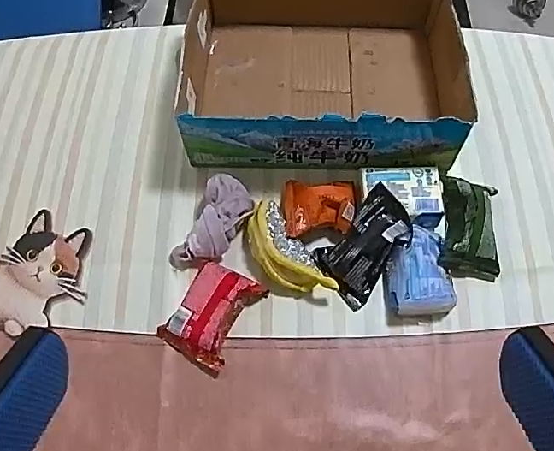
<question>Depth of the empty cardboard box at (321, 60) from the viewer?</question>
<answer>69.6 cm.</answer>
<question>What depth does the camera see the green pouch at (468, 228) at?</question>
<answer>55.8 cm.</answer>
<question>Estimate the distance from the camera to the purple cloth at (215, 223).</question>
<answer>56.7 cm.</answer>
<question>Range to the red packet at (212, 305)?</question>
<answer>54.2 cm.</answer>
